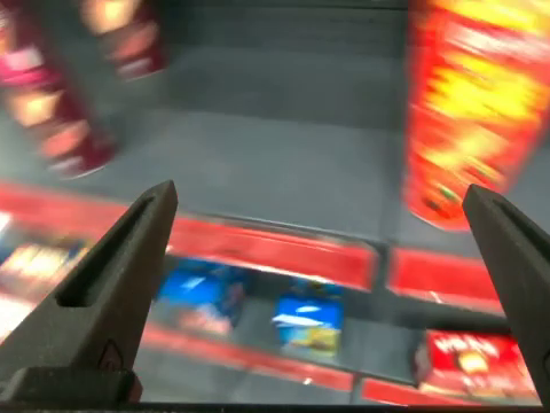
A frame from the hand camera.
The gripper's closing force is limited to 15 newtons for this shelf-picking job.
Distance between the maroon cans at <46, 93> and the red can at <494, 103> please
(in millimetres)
Approximately 359 mm.
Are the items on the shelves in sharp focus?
No, the items on the shelves appear blurred.
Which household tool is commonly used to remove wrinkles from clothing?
An iron.
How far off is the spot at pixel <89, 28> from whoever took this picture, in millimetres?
It's about 578 mm away.
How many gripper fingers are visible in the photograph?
Two gripper fingers are visible.
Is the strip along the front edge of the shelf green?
No, it is red.
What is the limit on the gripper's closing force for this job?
The closing force is limited to 15 newtons.
